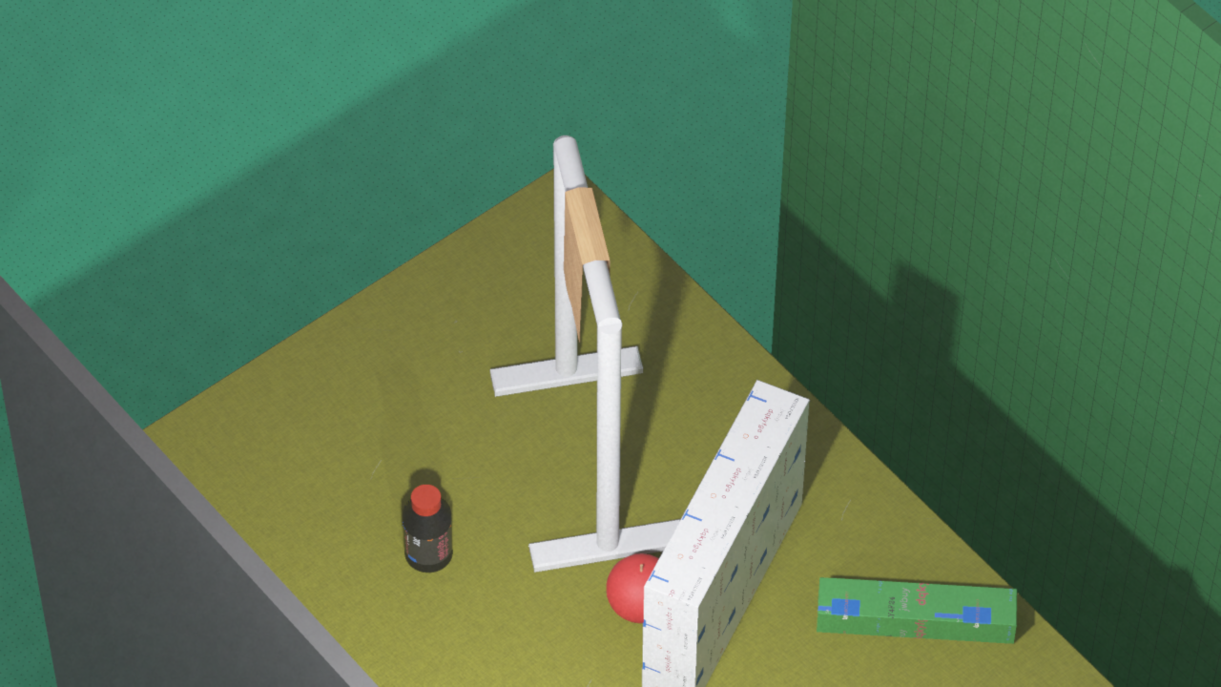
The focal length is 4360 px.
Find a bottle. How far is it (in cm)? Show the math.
Location: (427, 530)
Opposite edges: (404, 529), (451, 527)
Size in pixels = √((451 - 404)² + (529 - 527)²) = 47 px
Real size ≈ 4.9 cm
Depth = focal length × real size / size in pixels = 4360 × 4.9 / 47 = 454.6 cm
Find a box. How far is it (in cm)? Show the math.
Location: (917, 610)
Opposite edges: (817, 604), (1016, 616)
Size in pixels = √((1016 - 817)² + (616 - 604)²) = 199 px
Real size ≈ 20.2 cm
Depth = focal length × real size / size in pixels = 4360 × 20.2 / 199 = 442.6 cm
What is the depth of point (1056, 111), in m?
4.605
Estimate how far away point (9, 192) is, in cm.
569.2
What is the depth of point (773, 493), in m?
4.404
